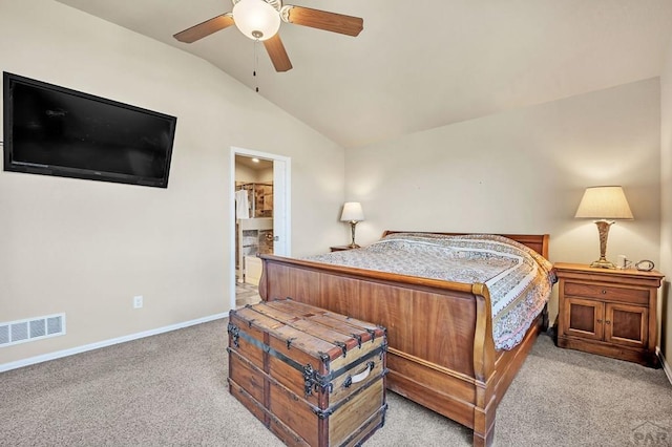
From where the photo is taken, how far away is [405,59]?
9.66 feet

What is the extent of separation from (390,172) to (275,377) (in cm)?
354

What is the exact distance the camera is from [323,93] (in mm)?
3781

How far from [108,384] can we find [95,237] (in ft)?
4.39

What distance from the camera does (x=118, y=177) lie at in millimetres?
2910

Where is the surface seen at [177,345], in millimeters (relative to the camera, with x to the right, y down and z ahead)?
(-1503, 1164, 2885)

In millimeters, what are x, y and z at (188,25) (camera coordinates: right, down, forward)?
(-1399, -1878, 2877)

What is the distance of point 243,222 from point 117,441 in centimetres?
449

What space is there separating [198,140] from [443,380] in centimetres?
337

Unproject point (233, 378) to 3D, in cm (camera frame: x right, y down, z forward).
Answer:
(-69, 104, 204)

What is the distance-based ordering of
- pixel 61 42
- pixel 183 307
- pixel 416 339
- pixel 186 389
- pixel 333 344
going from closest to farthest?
pixel 333 344 → pixel 416 339 → pixel 186 389 → pixel 61 42 → pixel 183 307

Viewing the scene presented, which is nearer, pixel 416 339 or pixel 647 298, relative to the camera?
pixel 416 339

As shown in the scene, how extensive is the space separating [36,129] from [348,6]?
8.91 feet

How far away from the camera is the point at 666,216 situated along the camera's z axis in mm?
2533

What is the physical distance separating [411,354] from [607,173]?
2.75 m

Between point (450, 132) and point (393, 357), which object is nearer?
point (393, 357)

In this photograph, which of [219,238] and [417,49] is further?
[219,238]

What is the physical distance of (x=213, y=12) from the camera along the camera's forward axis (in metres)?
2.67

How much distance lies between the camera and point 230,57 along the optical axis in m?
3.38

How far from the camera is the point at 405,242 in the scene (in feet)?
12.0

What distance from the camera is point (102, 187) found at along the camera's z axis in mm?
2850

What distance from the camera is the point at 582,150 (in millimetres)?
3055

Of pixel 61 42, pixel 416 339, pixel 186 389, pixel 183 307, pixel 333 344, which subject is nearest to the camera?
pixel 333 344
